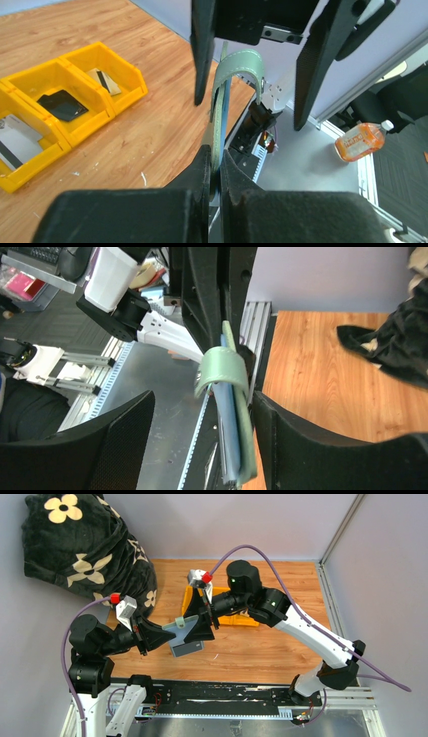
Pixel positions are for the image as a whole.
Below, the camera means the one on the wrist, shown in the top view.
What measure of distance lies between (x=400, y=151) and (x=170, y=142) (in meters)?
3.383

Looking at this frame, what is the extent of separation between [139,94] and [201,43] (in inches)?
19.59

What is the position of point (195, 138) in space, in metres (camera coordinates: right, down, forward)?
(-0.065, 0.043, 0.623)

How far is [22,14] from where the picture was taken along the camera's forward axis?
624mm

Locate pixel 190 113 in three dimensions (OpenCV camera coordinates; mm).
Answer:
(-85, -32, 670)

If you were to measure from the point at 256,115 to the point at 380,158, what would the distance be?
2656mm

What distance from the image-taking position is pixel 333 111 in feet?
2.838

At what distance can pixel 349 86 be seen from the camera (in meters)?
0.791

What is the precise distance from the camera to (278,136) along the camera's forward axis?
2.544ft

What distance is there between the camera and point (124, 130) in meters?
0.549

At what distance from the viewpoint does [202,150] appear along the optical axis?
0.134 m

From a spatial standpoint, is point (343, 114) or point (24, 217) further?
point (343, 114)

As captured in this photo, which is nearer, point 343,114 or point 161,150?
point 161,150

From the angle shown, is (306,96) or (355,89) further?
(355,89)

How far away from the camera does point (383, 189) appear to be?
221.2 centimetres

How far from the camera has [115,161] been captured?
1.630 ft

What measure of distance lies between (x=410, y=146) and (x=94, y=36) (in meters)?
3.911
